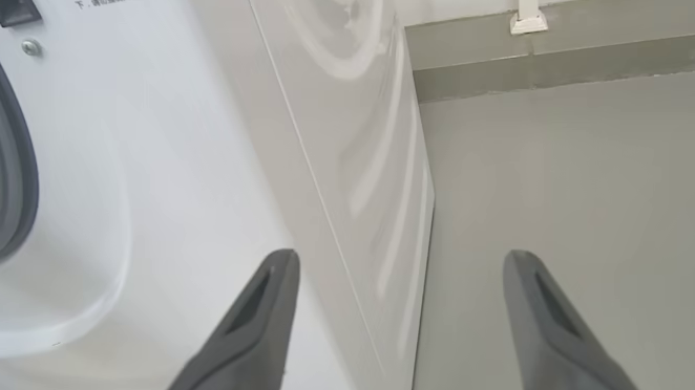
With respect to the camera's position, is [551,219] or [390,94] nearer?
[390,94]

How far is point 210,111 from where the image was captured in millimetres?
227

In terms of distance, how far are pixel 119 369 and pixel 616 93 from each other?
82.8cm

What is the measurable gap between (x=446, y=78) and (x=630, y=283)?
0.50 m

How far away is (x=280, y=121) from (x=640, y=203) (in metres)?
0.56

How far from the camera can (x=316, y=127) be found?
1.016 feet

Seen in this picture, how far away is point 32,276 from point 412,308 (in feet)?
1.10

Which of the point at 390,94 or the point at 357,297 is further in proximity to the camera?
the point at 390,94

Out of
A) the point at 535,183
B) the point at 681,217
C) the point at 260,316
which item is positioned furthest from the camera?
the point at 535,183

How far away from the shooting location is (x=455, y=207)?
0.73 m

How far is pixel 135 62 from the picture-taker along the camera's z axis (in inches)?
8.60

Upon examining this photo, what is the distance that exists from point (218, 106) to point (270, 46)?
0.05m

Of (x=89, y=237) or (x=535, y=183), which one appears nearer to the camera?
(x=89, y=237)

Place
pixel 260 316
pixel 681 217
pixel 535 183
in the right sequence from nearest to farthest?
pixel 260 316 < pixel 681 217 < pixel 535 183

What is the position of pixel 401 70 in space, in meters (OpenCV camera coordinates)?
(0.059, -0.136, 0.559)

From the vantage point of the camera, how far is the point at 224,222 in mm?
269

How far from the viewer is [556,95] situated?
2.913ft

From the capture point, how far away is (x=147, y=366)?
15.00 inches

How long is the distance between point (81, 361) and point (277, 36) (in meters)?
0.29

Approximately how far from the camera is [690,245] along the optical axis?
57.5 centimetres

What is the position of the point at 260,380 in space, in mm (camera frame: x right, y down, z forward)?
(-12, 27, 77)

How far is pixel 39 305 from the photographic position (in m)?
0.39

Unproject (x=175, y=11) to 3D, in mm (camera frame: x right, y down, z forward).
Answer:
(-66, -71, 200)
